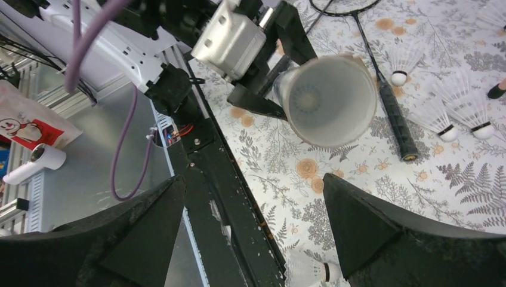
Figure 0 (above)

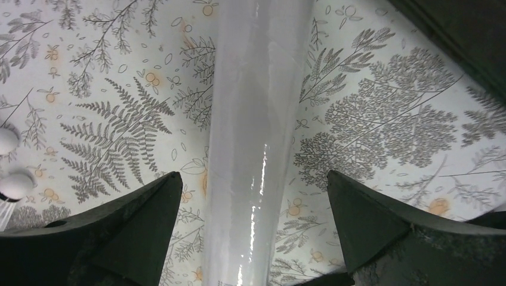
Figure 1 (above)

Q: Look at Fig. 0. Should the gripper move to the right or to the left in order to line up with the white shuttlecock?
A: Right.
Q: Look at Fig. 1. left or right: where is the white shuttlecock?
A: Left.
